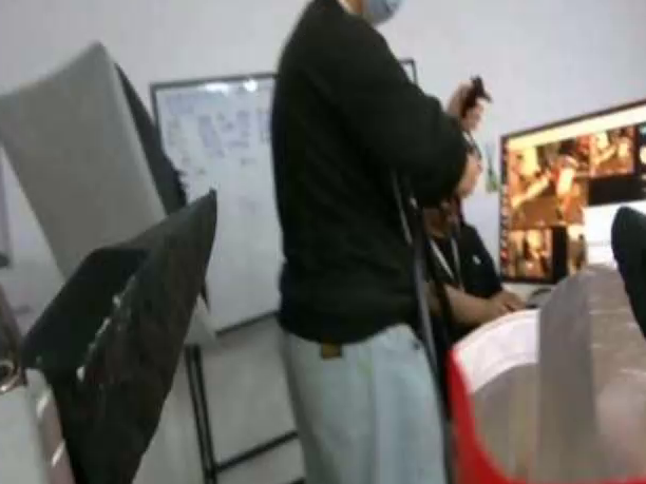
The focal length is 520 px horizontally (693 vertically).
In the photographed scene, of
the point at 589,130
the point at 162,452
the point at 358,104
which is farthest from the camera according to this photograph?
the point at 162,452

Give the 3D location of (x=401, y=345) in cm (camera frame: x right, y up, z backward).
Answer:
(17.7, -17.2, -113.1)

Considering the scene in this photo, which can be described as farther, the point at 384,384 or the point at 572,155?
the point at 572,155

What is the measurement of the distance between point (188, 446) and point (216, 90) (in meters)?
1.39

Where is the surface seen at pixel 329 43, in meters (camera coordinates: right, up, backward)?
(0.017, 0.313, -1.071)

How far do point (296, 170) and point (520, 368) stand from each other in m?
0.81

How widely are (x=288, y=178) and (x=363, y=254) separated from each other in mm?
212

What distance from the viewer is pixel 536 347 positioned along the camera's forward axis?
373mm

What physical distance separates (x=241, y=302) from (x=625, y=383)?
7.598 ft

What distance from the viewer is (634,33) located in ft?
13.06

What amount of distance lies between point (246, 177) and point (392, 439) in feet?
5.52

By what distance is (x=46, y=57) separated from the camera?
7.940 ft

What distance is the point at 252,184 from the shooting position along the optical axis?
2631 millimetres

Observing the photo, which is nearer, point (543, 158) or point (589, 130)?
point (589, 130)

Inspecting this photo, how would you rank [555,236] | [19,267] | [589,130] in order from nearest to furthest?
[589,130], [555,236], [19,267]

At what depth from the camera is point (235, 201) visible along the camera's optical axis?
2.60 meters

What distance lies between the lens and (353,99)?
1.05 m

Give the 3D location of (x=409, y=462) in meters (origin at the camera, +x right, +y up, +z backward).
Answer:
(0.194, -0.368, -1.134)

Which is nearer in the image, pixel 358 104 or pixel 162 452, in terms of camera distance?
pixel 358 104

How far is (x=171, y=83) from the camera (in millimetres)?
2508

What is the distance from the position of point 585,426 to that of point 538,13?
12.222 ft

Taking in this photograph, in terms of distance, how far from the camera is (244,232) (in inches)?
103.36

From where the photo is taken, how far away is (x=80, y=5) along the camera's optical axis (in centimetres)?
247.6
